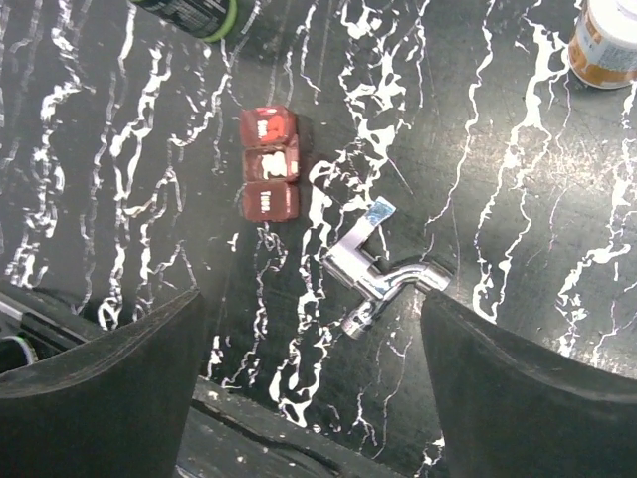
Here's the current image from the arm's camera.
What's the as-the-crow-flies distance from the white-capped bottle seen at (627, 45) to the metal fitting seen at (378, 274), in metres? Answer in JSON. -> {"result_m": 0.186}
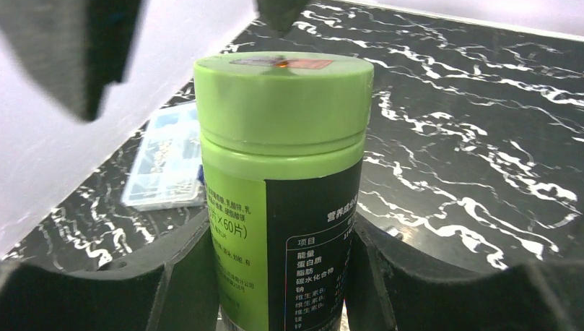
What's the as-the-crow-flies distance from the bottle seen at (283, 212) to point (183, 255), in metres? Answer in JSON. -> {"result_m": 0.030}
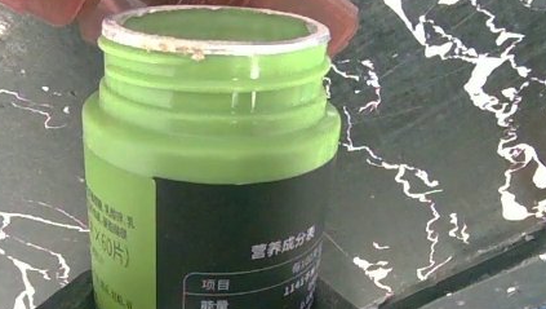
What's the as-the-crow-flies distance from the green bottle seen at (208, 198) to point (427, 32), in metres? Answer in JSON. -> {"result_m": 0.109}
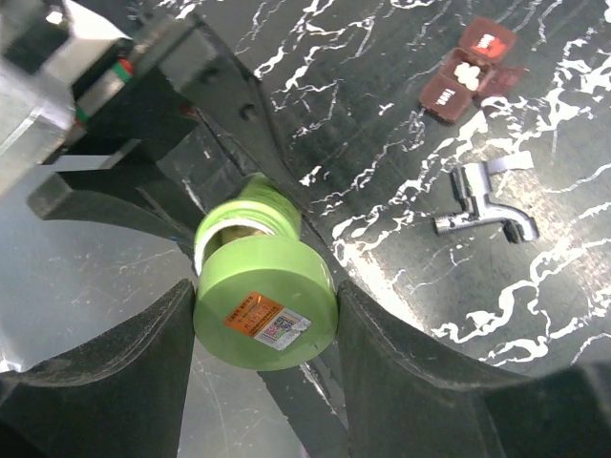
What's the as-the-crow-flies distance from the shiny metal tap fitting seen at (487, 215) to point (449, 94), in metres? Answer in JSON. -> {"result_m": 0.113}
